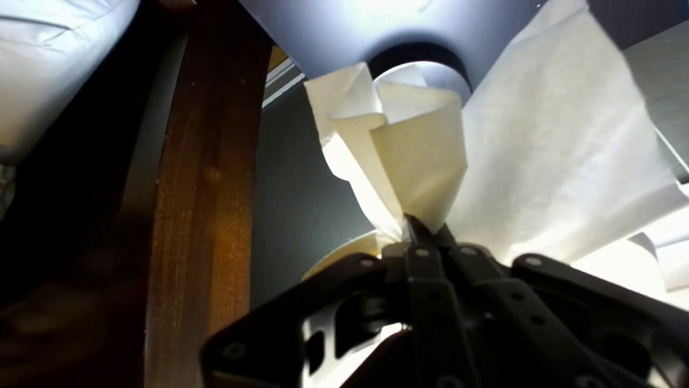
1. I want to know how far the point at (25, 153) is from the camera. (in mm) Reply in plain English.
Looks like 561mm.
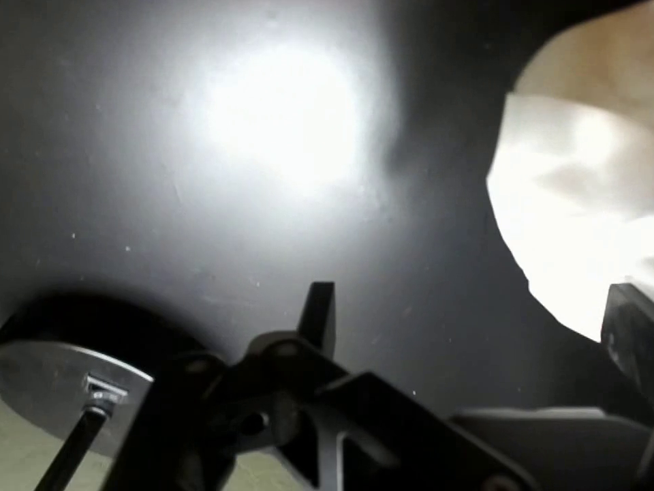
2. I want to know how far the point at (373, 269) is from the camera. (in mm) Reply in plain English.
Looks like 205mm.
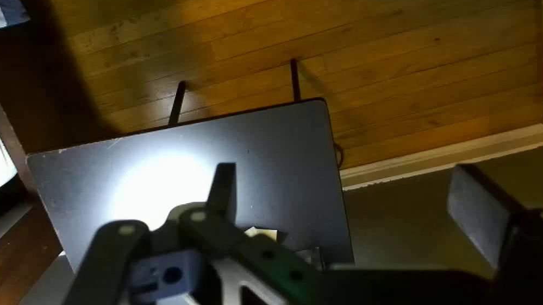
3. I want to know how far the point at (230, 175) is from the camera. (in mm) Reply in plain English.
Looks like 146mm.
